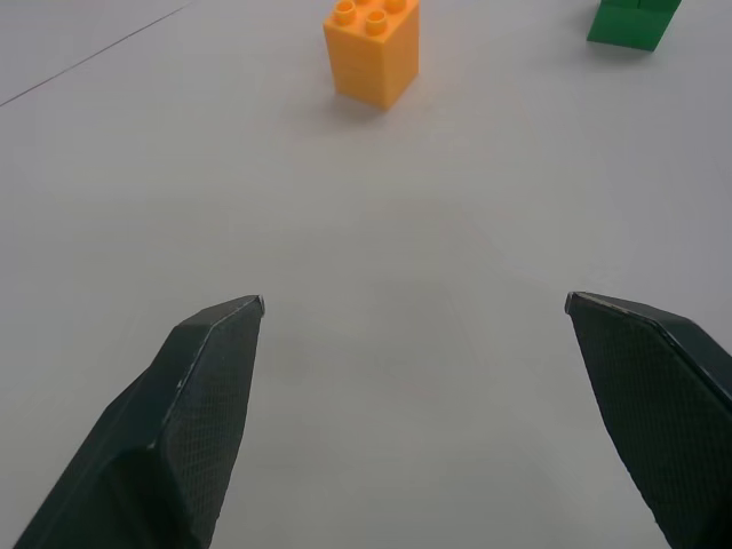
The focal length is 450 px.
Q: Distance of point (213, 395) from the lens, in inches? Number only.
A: 2.7
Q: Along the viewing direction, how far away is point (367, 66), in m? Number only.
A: 0.195
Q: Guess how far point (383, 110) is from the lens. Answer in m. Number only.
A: 0.207
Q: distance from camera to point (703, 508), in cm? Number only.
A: 6.1
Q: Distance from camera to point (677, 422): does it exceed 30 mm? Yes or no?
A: yes
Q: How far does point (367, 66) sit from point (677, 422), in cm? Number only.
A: 17.7
